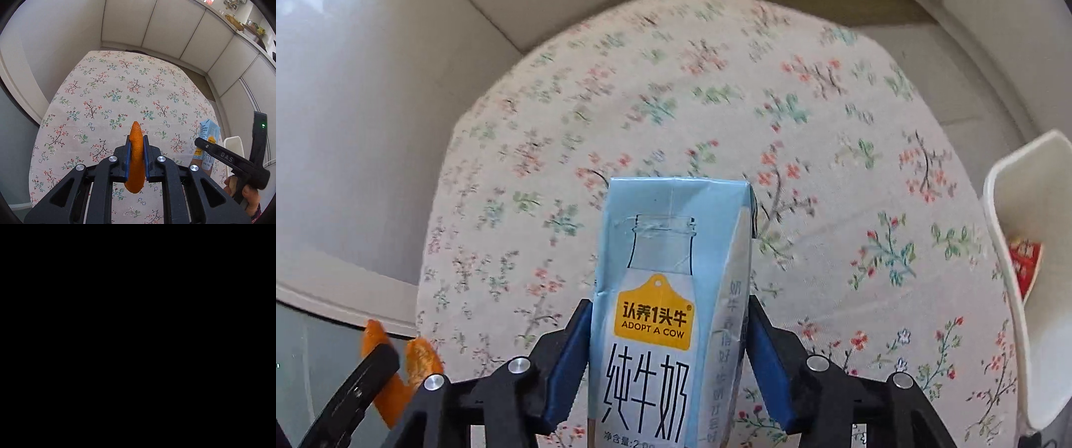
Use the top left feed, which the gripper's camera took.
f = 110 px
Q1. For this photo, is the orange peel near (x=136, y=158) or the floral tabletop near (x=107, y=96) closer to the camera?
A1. It's the orange peel.

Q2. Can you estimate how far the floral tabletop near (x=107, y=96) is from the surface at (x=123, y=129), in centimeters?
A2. Best guess: 10.7 cm.

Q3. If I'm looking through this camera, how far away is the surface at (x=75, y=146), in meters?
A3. Depth: 0.206 m.

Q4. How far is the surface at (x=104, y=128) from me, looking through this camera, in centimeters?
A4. Estimated at 24.5 cm.

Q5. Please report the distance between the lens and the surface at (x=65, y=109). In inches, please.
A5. 9.4 in.

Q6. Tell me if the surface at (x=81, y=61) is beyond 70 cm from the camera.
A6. nope

